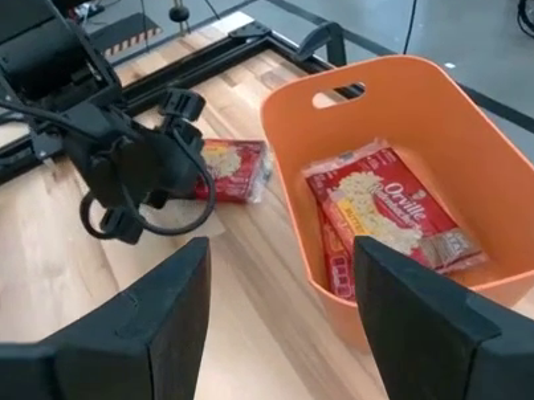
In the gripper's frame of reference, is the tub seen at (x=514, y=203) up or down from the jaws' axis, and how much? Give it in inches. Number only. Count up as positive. -3.3
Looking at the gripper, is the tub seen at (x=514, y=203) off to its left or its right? right
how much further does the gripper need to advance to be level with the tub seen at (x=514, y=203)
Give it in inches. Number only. 8.6
